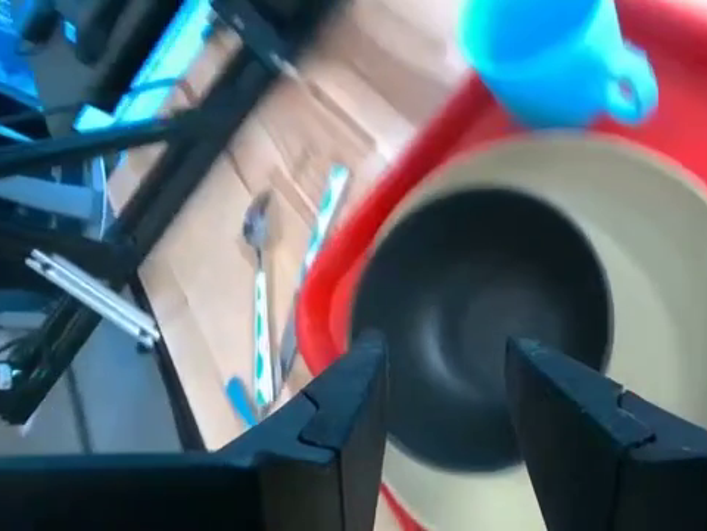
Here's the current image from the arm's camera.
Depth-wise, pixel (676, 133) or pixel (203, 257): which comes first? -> Looks like pixel (676, 133).
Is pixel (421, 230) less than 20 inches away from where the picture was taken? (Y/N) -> Y.
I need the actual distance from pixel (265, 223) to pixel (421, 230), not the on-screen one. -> Looks like 9.8 inches.
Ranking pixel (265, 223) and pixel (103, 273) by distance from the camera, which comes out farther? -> That would be pixel (103, 273).
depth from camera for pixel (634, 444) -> Pixel (634, 444) sits about 2.2 inches away.
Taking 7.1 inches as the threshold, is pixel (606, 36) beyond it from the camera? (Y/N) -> Y.
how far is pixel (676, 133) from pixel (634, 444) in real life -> Best guess: 11.5 inches.
